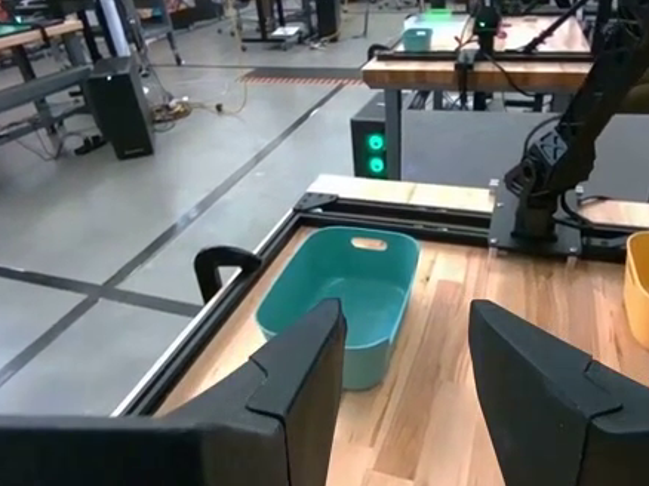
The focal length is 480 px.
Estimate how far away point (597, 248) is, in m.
0.668
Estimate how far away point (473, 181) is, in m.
1.669
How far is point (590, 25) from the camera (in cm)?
181.9
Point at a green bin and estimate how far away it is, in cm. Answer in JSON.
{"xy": [351, 265], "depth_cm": 65.0}
